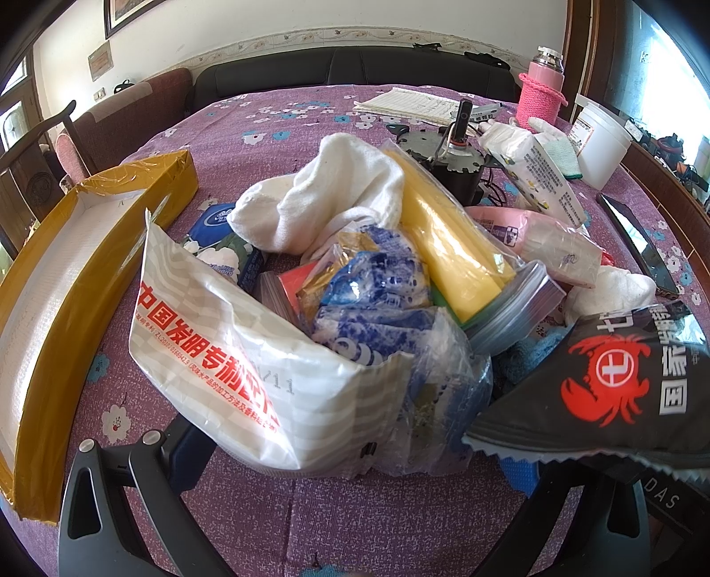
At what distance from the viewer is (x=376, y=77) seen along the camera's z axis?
1015 mm

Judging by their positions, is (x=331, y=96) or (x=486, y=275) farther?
(x=331, y=96)

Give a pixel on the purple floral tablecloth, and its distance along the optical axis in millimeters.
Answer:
(377, 524), 77 millimeters

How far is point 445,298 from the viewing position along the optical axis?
0.086 metres

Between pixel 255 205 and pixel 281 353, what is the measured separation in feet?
0.277

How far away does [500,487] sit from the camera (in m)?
0.081

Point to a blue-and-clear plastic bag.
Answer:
[382, 302]

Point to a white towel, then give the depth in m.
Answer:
(329, 195), 0.099 m

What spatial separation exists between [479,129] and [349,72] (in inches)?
44.29

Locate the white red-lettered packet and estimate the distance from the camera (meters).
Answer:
[231, 355], 0.070 meters

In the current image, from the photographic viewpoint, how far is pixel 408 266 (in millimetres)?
83

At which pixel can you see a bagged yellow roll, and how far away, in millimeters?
(448, 240), 84 millimeters

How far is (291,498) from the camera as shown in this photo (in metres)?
0.083

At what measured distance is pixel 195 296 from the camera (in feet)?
0.252

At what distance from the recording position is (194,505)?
2.97 inches

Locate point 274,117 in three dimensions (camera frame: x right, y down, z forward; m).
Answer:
(-0.122, -0.282, 0.344)

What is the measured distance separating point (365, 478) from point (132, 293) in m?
0.181

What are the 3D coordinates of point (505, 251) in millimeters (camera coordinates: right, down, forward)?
(53, -16, 83)

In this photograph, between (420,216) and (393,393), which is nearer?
(393,393)

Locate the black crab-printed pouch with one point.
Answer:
(613, 386)

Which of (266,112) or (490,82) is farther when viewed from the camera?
(490,82)

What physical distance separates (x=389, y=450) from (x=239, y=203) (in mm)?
116

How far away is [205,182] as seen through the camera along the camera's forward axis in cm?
22.1
